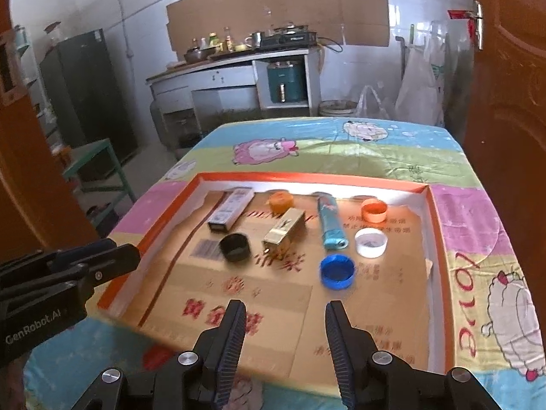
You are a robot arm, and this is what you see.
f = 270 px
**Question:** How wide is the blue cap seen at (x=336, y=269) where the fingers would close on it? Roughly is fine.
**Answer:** Around 1 in across.

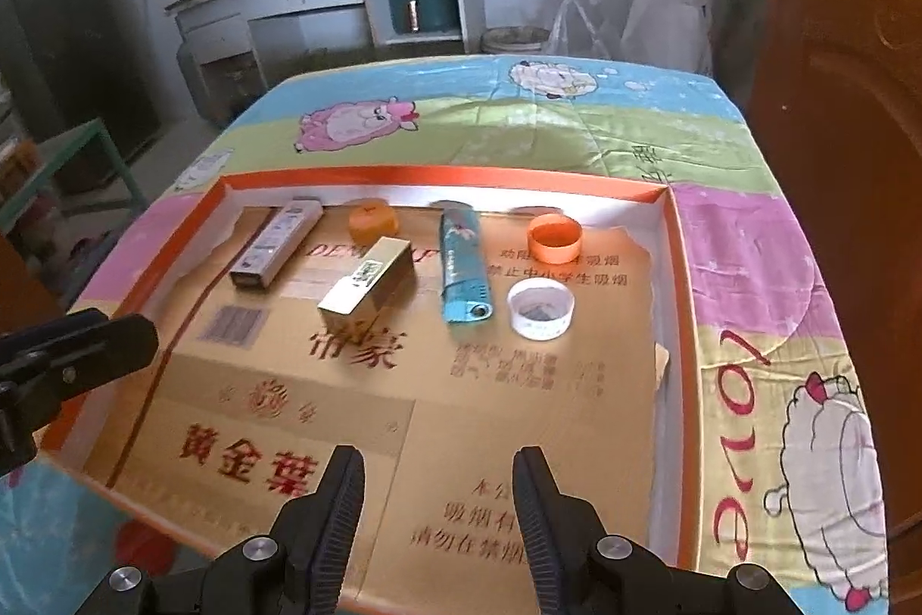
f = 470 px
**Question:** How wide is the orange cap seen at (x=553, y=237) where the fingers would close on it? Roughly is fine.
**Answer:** Around 1 in across.

